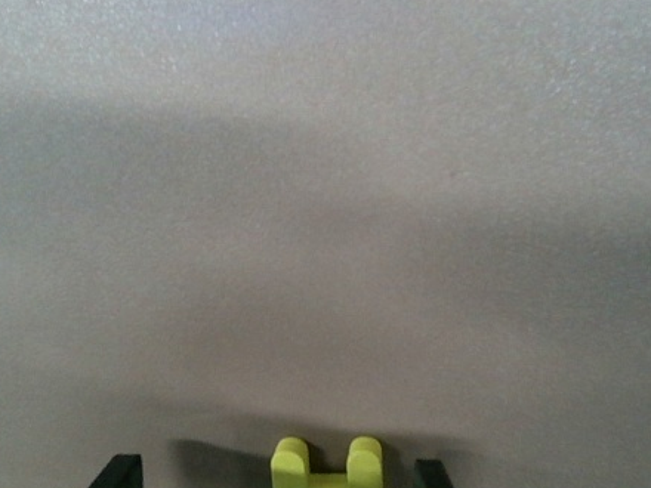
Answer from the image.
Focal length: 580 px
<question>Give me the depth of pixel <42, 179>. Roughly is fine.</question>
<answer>approximately 6 inches</answer>
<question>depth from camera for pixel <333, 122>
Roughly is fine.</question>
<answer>approximately 5 inches</answer>
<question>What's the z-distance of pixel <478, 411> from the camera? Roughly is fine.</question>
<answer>approximately 6 inches</answer>
